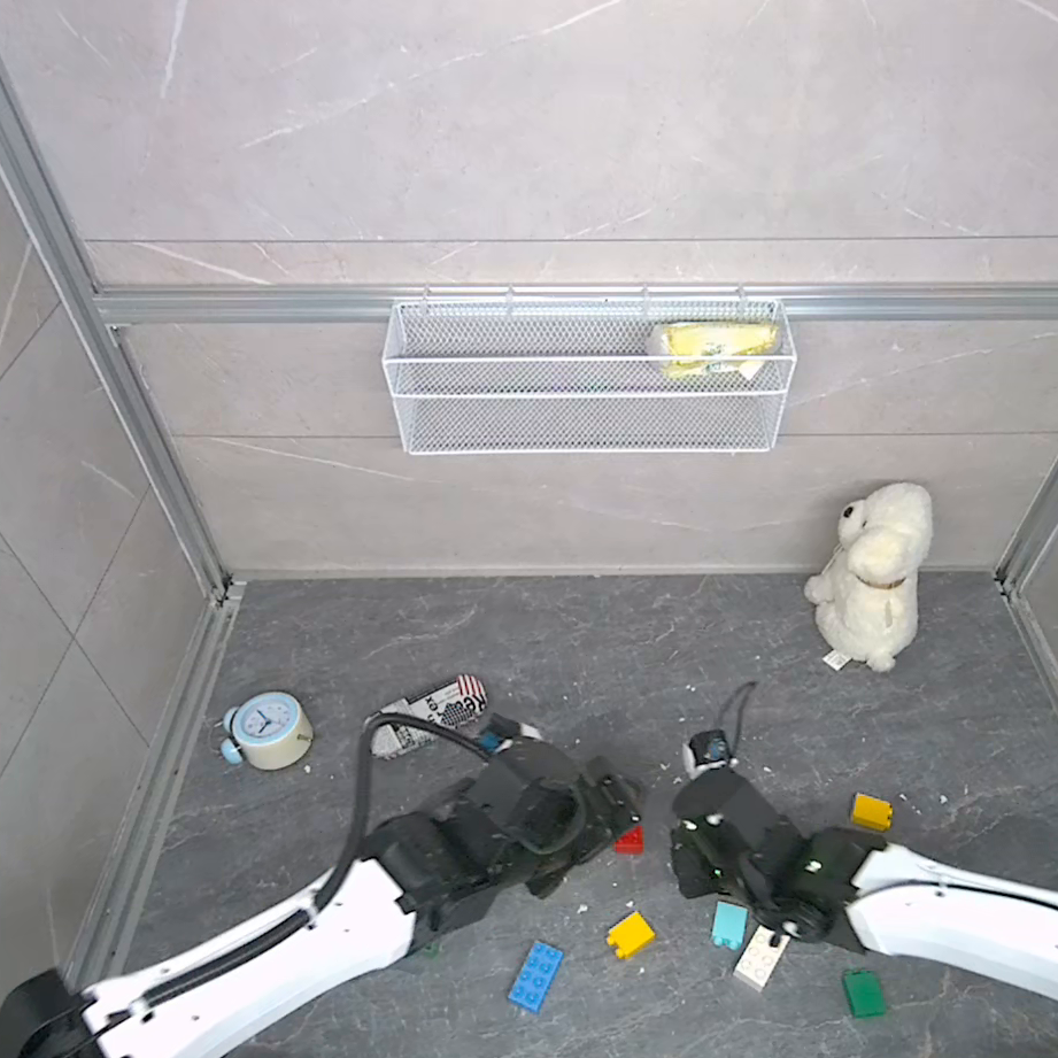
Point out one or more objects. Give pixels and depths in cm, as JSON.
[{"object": "yellow stepped lego brick", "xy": [632, 934], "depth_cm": 88.6}, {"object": "white plush toy", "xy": [863, 604], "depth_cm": 107.3}, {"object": "green flat lego brick", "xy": [866, 996], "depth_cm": 84.3}, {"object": "white wire mesh basket", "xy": [662, 376], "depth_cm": 91.4}, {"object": "yellow sponge in basket", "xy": [684, 338], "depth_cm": 87.0}, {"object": "blue long lego brick", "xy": [537, 974], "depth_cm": 85.4}]
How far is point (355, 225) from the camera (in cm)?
88.5
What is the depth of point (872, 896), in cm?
56.5
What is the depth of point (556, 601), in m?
1.21
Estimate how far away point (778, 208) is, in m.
0.87
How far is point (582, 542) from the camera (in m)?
1.23
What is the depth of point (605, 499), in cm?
116.1
